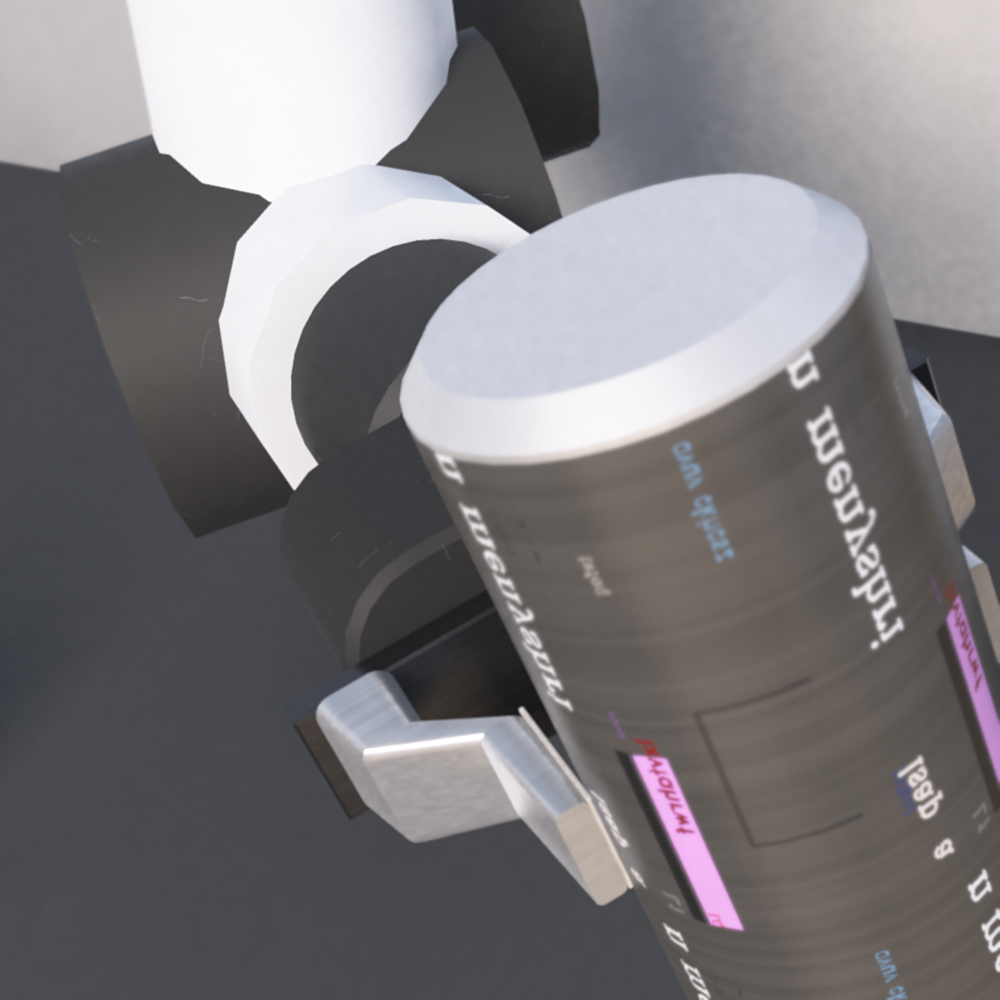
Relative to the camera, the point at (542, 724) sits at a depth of 26 centimetres.
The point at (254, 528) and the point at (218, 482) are 28 centimetres apart.
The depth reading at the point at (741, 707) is 17 centimetres.
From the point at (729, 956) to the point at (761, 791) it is 3 centimetres.
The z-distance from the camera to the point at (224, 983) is 44 centimetres.
